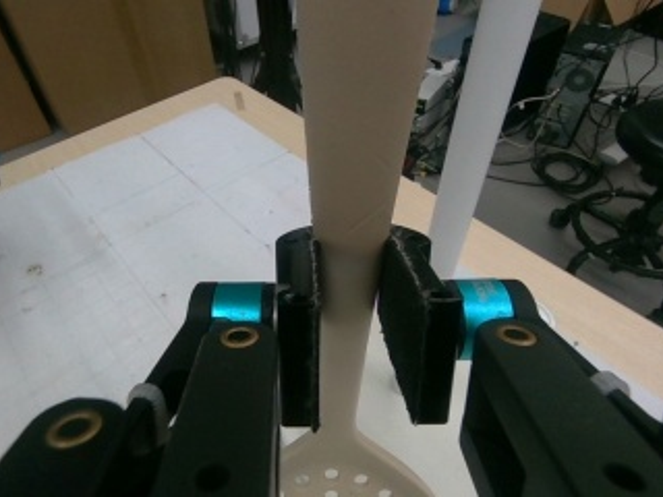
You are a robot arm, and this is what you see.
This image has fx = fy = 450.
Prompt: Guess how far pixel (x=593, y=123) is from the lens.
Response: 1.795 meters

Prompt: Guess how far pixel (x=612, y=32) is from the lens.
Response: 1.554 meters

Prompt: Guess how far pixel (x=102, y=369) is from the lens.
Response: 0.379 meters

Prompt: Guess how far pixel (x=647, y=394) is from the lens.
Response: 0.347 meters

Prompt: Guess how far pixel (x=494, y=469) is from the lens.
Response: 0.071 meters

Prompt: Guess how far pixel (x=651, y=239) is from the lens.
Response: 1.175 meters

